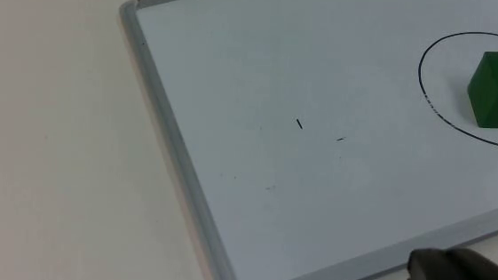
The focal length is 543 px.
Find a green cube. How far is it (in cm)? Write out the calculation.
Pixel: (492, 90)
Edge pixels: (489, 52), (489, 127)
Size in pixels = 127 − 52 = 75 px
Actual size ≈ 6.6 cm
Distance = focal length × actual size ÷ size in pixels = 543 × 6.6 ÷ 75 = 47.8 cm
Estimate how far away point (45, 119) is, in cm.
50.8
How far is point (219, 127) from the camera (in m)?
0.496
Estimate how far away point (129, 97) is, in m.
0.526
